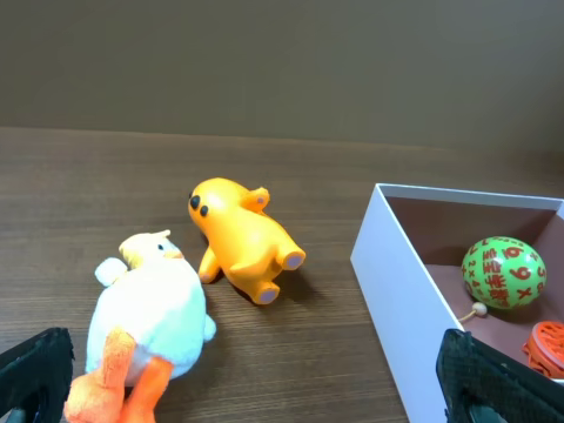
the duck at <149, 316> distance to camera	218 mm.
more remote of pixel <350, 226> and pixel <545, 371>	Pixel <350, 226>.
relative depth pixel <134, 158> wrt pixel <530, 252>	171 mm.
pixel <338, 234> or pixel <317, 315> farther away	Pixel <338, 234>.
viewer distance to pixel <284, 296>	343 mm.
